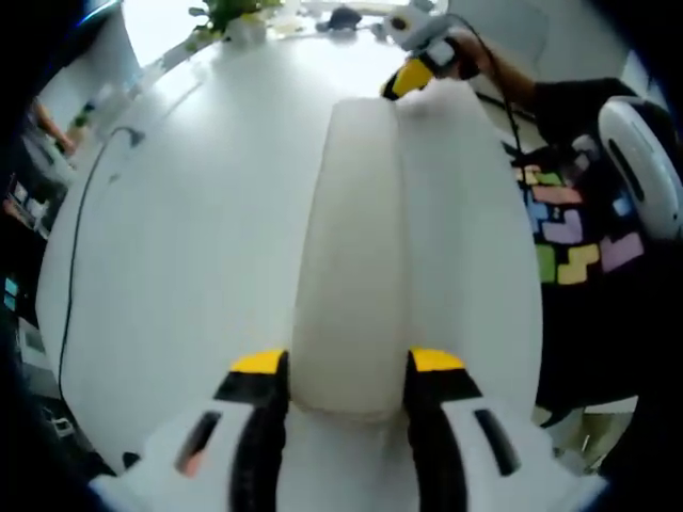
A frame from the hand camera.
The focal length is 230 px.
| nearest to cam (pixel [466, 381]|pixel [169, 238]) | pixel [466, 381] |
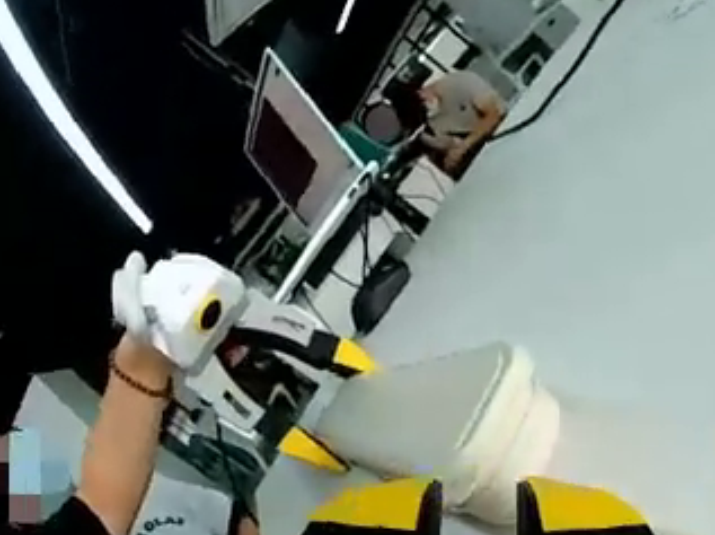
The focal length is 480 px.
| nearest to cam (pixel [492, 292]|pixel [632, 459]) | pixel [632, 459] |
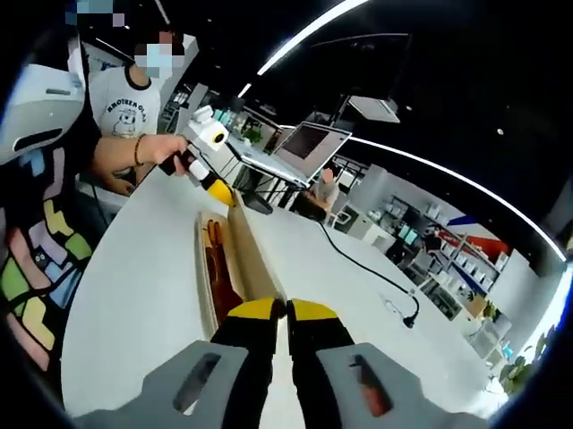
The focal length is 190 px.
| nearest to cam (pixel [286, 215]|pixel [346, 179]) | pixel [286, 215] |
